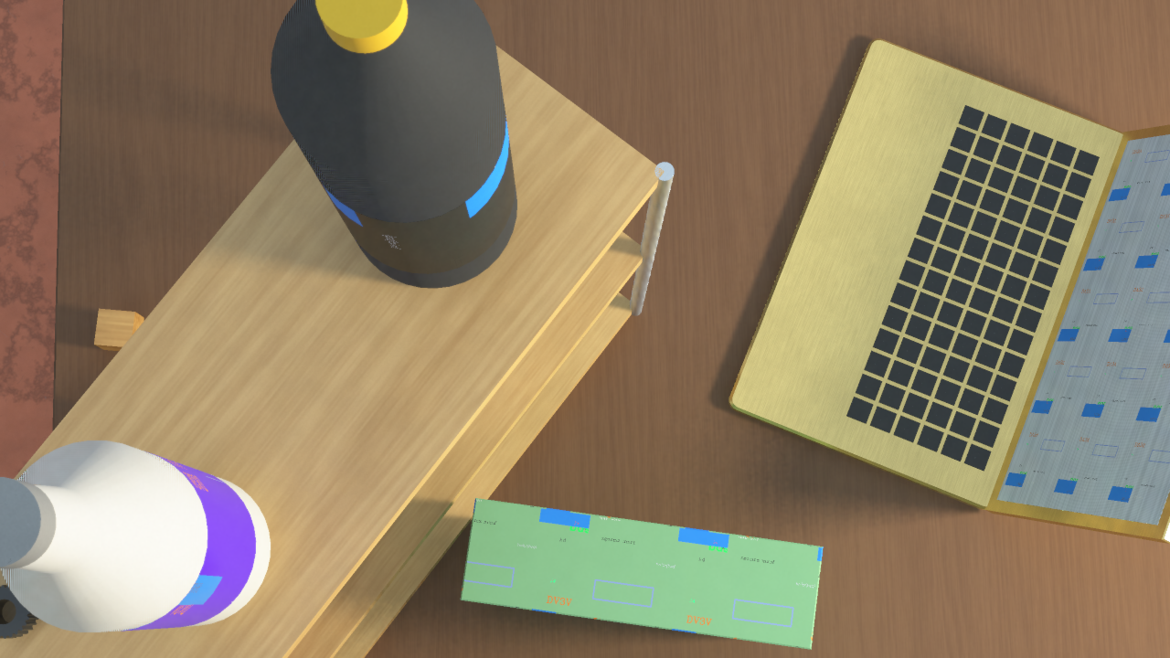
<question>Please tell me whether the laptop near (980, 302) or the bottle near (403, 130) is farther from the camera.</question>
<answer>That would be the laptop.</answer>
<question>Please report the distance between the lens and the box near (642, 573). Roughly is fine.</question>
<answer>It's roughly 3 feet from the lens.</answer>
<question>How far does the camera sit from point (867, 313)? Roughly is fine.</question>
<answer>About 4 feet.</answer>
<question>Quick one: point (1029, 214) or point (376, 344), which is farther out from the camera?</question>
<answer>Farther: point (1029, 214)</answer>
